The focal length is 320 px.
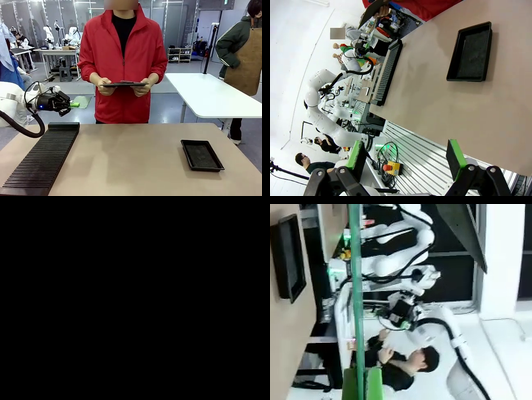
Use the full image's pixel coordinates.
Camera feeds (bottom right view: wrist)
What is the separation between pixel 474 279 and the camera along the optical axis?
5.271m

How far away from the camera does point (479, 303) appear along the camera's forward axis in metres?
5.276

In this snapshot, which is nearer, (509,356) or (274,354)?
(274,354)

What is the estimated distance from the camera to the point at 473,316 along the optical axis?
5285mm

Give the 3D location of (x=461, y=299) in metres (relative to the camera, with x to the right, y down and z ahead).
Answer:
(1.047, -0.045, 5.462)

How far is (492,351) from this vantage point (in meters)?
4.441

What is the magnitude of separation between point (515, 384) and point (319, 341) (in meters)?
2.719

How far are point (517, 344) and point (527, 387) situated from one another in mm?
931

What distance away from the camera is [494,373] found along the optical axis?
13.163ft

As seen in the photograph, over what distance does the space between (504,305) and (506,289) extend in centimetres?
29.3

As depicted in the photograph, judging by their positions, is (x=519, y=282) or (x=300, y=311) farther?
(x=519, y=282)

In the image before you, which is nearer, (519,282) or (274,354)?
(274,354)

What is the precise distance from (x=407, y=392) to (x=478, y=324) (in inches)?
72.48

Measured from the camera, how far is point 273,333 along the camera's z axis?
618mm

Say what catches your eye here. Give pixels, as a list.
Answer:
- PCB (355, 305)

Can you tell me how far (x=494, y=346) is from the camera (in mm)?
4545

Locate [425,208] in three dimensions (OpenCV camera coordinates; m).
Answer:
(0.387, -1.417, 4.722)

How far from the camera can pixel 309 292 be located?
94.3 centimetres
